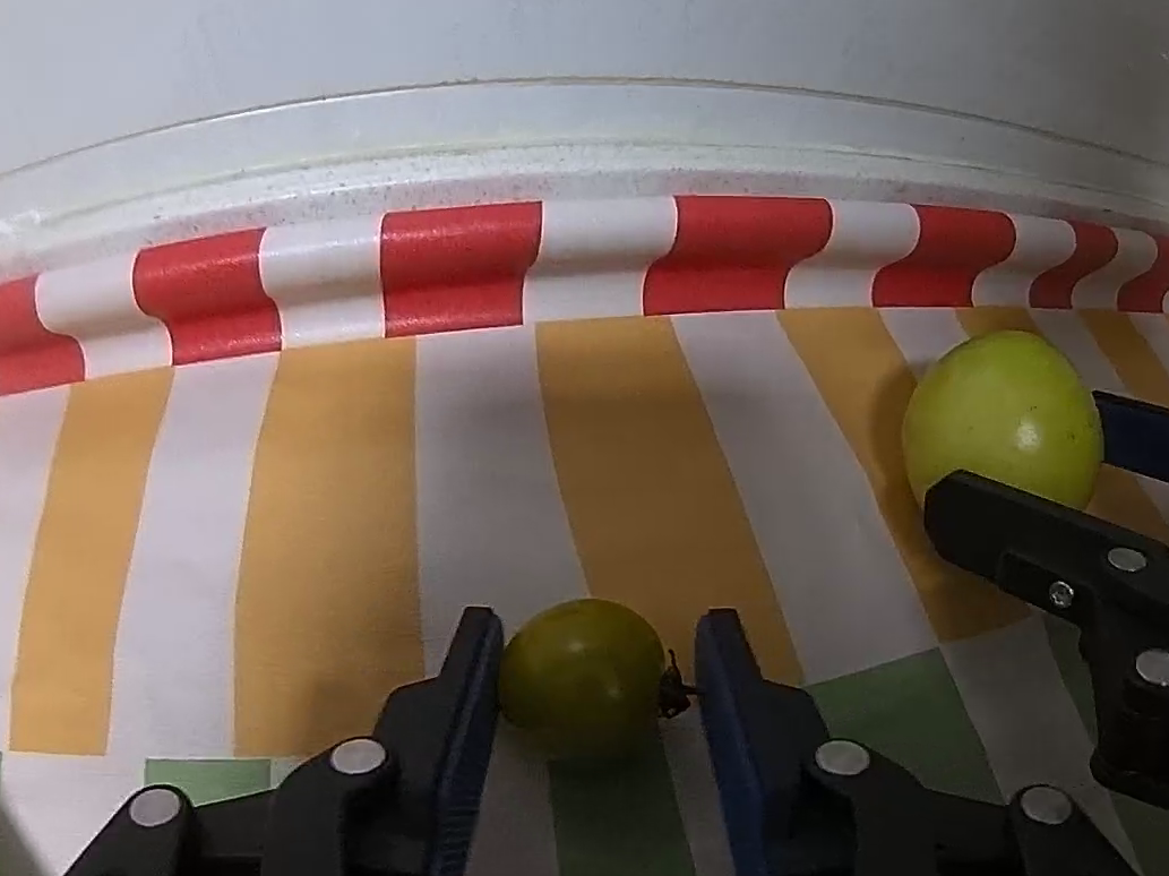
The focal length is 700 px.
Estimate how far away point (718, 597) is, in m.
0.139
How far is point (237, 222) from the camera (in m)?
0.146
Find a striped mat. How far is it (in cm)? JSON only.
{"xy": [336, 498], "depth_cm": 14.6}
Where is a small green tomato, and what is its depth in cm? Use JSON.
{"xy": [582, 679], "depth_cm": 10.3}
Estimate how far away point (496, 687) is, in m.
0.107
